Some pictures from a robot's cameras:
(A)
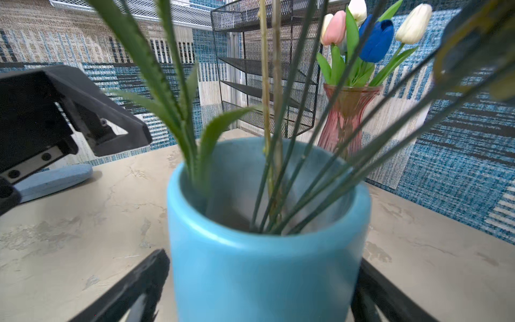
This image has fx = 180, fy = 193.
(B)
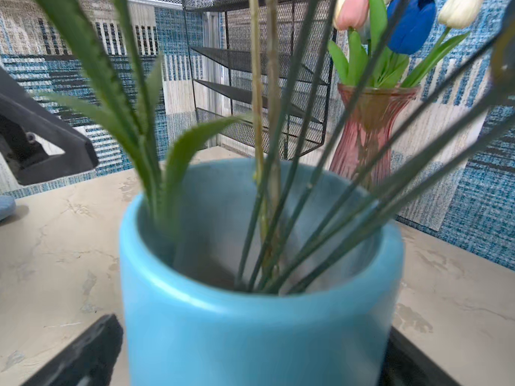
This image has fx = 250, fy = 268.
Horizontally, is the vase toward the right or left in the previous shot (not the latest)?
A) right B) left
A
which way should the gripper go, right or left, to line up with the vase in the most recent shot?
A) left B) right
B
